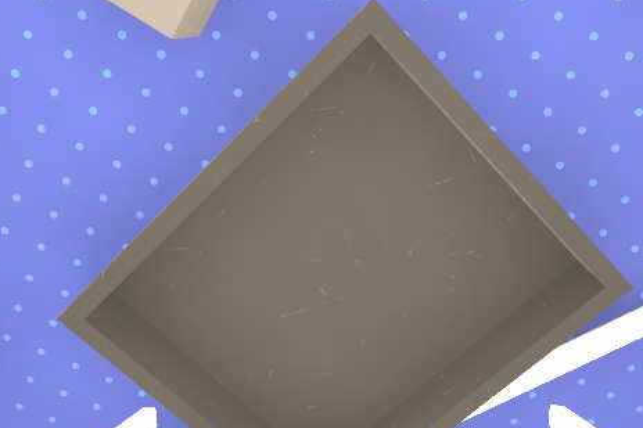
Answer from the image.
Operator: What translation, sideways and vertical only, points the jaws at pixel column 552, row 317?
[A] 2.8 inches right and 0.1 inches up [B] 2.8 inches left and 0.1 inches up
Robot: [A]
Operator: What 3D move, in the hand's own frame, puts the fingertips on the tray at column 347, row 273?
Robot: 0.0 inches left, 0.5 inches up and 3.0 inches forward
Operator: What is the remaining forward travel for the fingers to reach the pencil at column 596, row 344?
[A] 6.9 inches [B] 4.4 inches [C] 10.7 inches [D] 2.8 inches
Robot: [D]
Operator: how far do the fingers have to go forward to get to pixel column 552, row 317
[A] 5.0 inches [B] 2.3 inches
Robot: [B]
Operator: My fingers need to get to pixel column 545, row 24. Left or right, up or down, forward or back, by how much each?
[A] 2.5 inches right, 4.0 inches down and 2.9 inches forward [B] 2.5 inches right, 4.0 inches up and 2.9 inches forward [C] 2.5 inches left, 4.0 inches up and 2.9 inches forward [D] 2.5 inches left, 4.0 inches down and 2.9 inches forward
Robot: [B]
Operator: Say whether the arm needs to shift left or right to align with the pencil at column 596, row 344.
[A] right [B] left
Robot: [A]
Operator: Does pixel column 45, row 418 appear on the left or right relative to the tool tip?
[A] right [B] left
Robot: [B]
